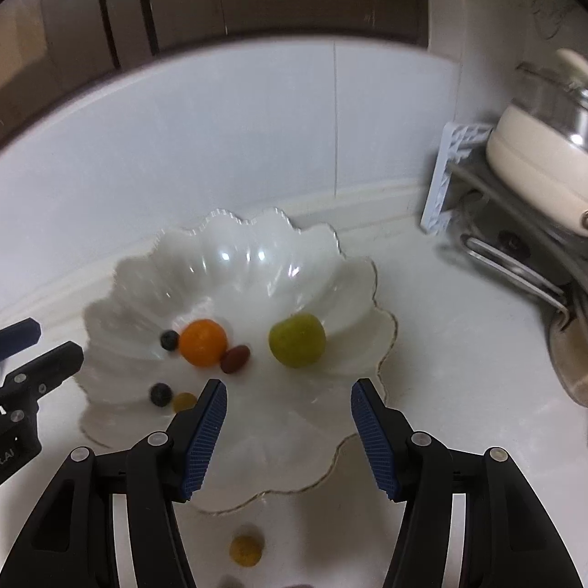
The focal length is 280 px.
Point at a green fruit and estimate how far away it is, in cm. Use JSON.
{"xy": [297, 340], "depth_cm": 22.3}
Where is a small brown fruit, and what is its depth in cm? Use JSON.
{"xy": [236, 359], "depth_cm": 24.7}
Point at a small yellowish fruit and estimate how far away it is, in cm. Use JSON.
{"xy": [184, 401], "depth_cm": 22.1}
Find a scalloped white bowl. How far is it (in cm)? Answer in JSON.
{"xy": [358, 287], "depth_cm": 23.9}
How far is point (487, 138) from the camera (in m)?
0.235
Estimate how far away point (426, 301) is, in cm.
29.4
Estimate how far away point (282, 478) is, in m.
0.156
